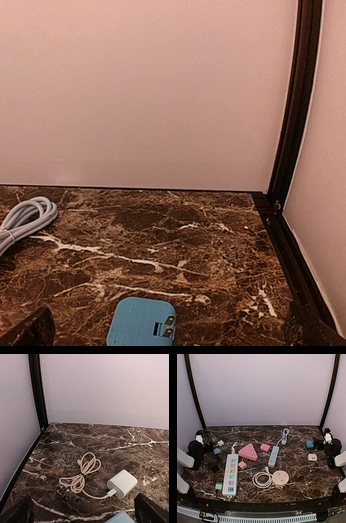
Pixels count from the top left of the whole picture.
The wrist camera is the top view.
sideways and up-down gripper shift to the blue adapter near (x=142, y=331) = Left by 0.02 meters, down by 0.12 meters
